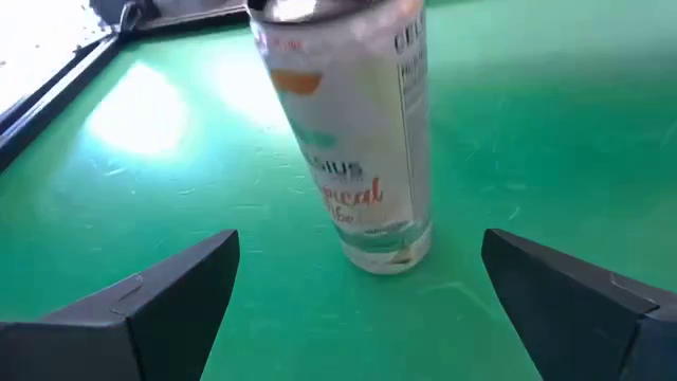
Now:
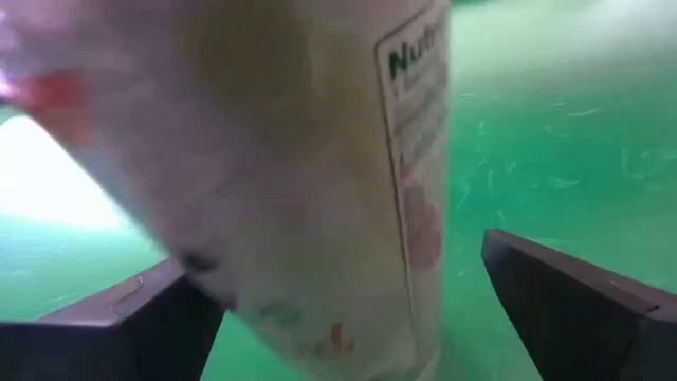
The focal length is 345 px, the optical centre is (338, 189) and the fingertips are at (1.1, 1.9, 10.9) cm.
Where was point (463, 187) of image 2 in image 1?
[474, 146]
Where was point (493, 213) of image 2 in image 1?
[492, 163]
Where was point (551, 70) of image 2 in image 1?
[568, 63]
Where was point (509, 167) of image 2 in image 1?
[511, 137]
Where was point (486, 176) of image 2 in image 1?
[492, 141]
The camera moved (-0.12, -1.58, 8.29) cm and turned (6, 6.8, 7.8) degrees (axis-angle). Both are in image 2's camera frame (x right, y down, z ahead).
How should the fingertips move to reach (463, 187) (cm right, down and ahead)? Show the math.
In image 1: (474, 146)
Lens distortion: small
Corrected for the turn = (474, 146) rotated by (-6, -6.8, -7.8) degrees = (423, 169)
Disparity in x = 423 - 463 = -40 px
Pixels from centre = 423 - 338 = 85 px
Depth = (focal length · move right - pixels from centre · move ahead) / disparity = (345 · (-0.12) - 85 · 8.29) / (-40) = (-41.4 - 704.65) / (-40) = -746.05 / (-40) = 18.7 cm
Right of the camera = (x - centre x) · depth / focal length = (463 - 338) · 18.7 / 345 = 6.8 cm
Down from the camera = (y - centre y) · depth / focal length = (187 - 189) · 18.7 / 345 = -0.1 cm
From the fingertips = (right, down, depth) - fingertips = (6.8, -0.1, 18.7) - (1.1, 1.9, 10.9) = (5.7, -2.0, 7.8) cm
Between the fingers? no
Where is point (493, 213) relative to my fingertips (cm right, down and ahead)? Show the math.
In image 1: (492, 163)
Lens distortion: small
Corrected for the turn = (492, 163) rotated by (-6, -6.8, -7.8) degrees = (442, 182)
Disparity in x = 442 - 493 = -51 px
Pixels from centre = 442 - 338 = 104 px
Depth = (focal length · move right - pixels from centre · move ahead) / disparity = (345 · (-0.12) - 104 · 8.29) / (-51) = (-41.4 - 862.16) / (-51) = -903.56 / (-51) = 17.7 cm
Right of the camera = (x - centre x) · depth / focal length = (493 - 338) · 17.7 / 345 = 8.0 cm
Down from the camera = (y - centre y) · depth / focal length = (213 - 189) · 17.7 / 345 = 1.2 cm
From the fingertips = (right, down, depth) - fingertips = (8.0, 1.2, 17.7) - (1.1, 1.9, 10.9) = (6.9, -0.7, 6.8) cm
Between the fingers? no
